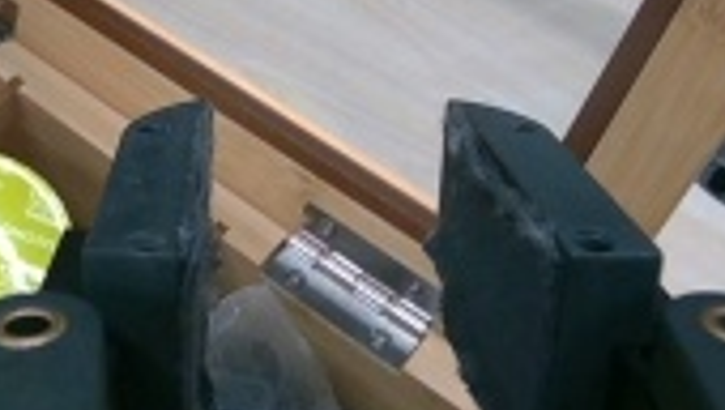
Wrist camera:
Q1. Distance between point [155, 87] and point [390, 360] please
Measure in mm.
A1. 87

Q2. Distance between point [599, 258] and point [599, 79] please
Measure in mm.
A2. 110

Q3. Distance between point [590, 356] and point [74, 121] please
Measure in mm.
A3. 178

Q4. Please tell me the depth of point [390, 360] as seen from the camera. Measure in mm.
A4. 209

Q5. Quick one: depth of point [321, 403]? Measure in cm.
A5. 20.3

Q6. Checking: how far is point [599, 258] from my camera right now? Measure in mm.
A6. 76

